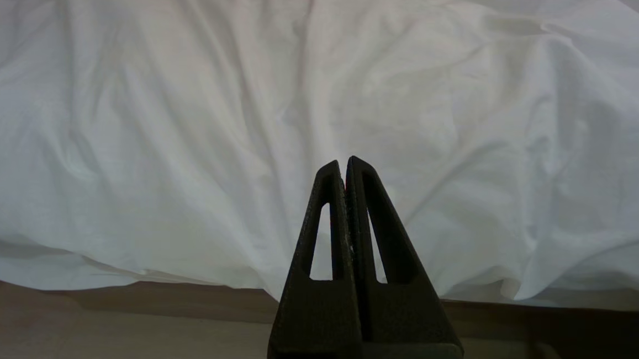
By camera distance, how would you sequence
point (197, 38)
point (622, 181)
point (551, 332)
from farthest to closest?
point (551, 332) → point (197, 38) → point (622, 181)

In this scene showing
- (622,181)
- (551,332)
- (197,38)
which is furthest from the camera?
(551,332)

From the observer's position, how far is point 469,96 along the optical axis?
1.198 ft

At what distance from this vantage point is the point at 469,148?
1.111ft

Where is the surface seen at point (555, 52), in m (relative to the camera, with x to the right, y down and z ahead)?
(0.246, -0.133, 0.380)

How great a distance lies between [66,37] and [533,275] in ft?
2.15

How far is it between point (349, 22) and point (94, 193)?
1.190 ft

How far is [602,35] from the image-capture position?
1.396ft

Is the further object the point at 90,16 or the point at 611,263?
the point at 90,16

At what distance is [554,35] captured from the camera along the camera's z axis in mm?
389

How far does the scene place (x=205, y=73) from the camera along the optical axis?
1.361ft

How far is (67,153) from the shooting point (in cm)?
39.9

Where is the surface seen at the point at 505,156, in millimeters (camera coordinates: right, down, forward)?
(172, -21, 336)

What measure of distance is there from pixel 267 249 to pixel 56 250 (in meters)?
0.37

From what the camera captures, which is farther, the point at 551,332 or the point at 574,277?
the point at 551,332

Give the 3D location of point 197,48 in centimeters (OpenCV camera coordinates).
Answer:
(-15.0, -16.3, 44.5)

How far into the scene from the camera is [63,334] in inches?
32.44

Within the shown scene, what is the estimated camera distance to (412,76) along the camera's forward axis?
0.39 meters

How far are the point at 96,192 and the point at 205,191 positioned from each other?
0.14 meters

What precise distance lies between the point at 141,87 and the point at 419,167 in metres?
0.31

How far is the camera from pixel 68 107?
0.41m

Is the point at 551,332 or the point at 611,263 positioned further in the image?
the point at 551,332

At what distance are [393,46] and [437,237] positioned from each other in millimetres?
224
